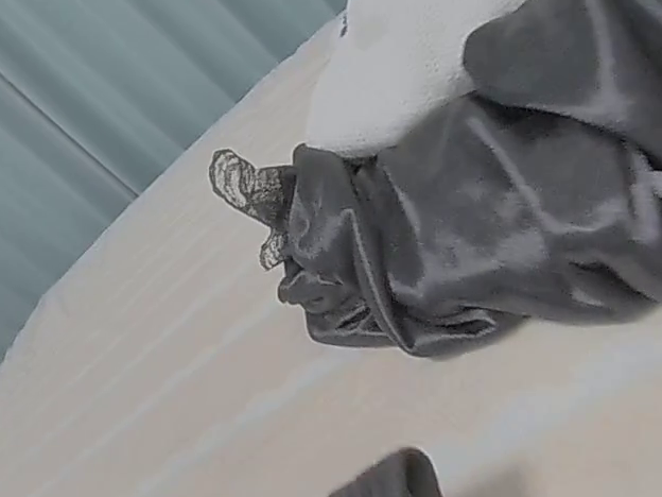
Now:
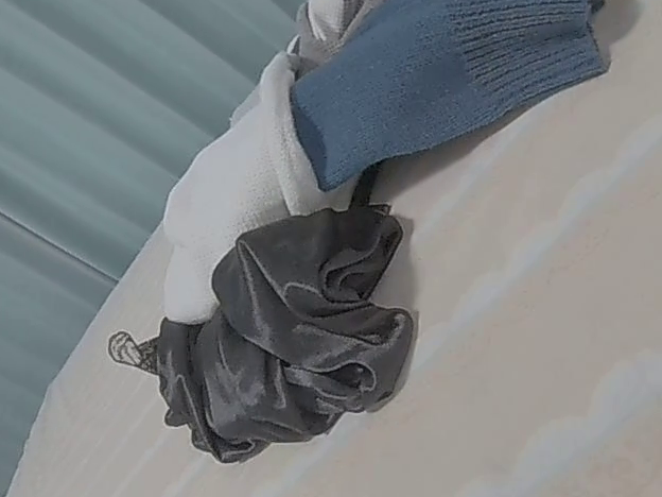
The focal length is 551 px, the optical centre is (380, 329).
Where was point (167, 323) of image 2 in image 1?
[306, 152]
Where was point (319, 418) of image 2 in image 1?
out of view
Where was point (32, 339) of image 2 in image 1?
[37, 246]
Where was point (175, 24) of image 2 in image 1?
out of view
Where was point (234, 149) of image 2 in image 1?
out of view
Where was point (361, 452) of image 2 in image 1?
out of view
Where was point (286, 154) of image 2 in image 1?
out of view
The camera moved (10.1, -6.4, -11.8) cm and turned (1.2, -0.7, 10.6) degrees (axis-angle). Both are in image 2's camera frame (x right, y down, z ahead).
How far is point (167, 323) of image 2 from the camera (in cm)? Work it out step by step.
Same point in image 1: (306, 152)
Lens distortion: too large to triangulate
Estimated depth ~ 35.4 cm
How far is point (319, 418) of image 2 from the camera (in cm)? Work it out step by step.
Same point in image 1: out of view, so can't triangulate
Estimated depth ~ 24.5 cm
